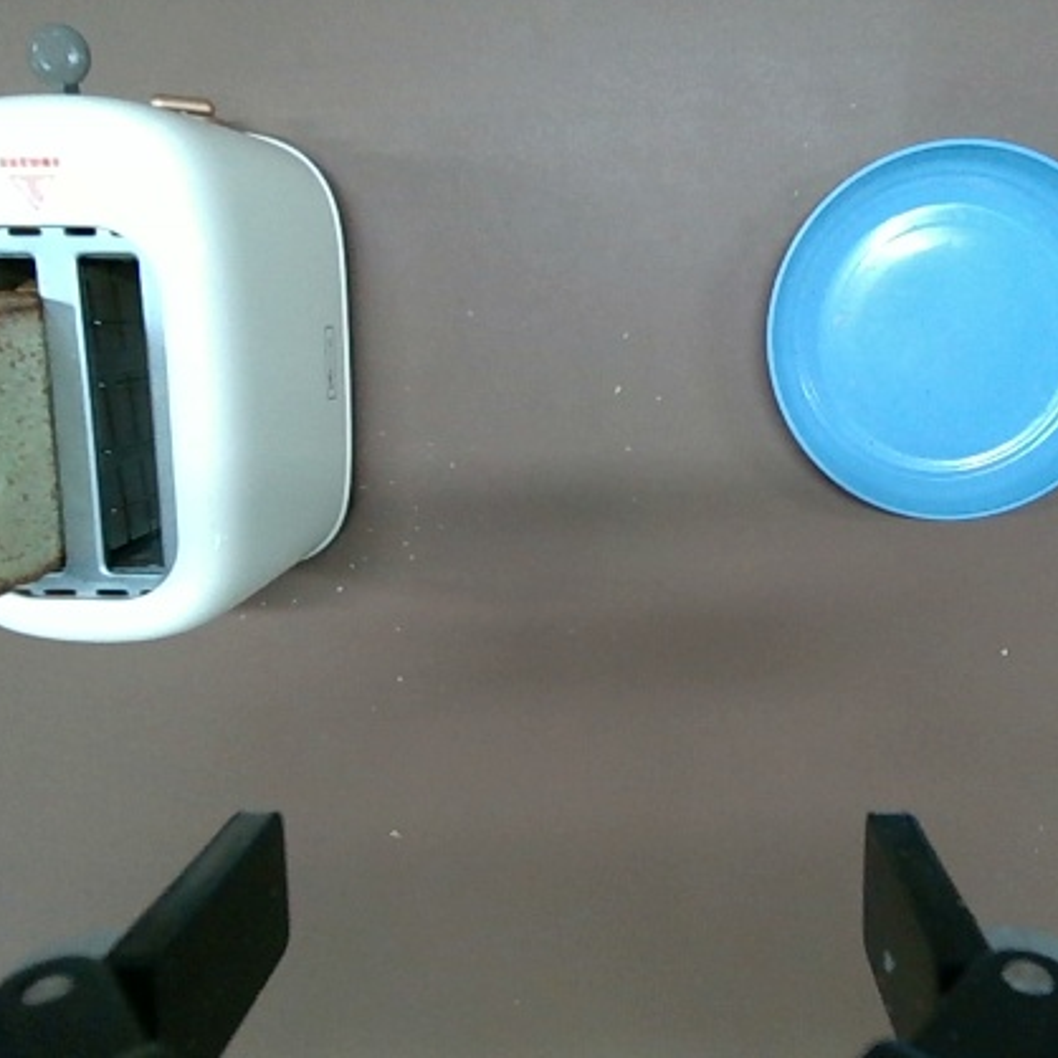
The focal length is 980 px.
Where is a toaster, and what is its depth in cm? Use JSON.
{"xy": [180, 246], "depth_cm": 38.0}
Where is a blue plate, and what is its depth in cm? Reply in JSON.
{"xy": [955, 312], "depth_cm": 52.8}
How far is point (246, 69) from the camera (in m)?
0.520
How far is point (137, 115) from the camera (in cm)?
37.7
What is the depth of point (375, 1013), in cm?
62.0
